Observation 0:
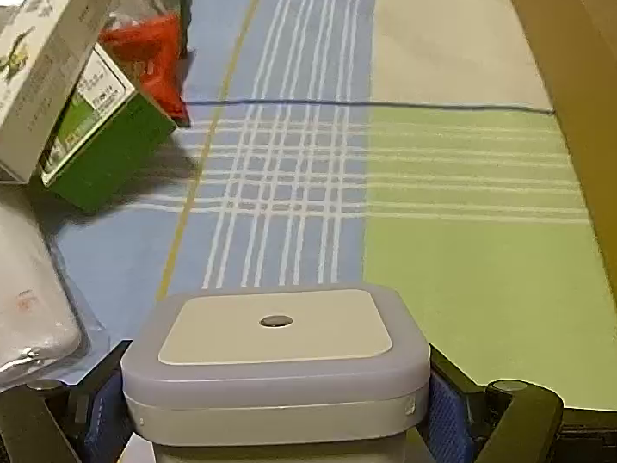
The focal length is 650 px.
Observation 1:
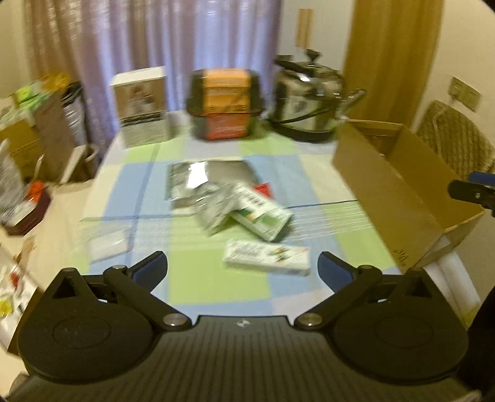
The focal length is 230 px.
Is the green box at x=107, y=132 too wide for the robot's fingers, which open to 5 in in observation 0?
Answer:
No
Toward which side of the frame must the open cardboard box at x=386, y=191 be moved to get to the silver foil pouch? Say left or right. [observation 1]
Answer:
Left
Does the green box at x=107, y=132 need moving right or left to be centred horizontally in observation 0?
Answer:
Right
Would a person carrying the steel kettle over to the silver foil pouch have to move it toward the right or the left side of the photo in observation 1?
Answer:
Left
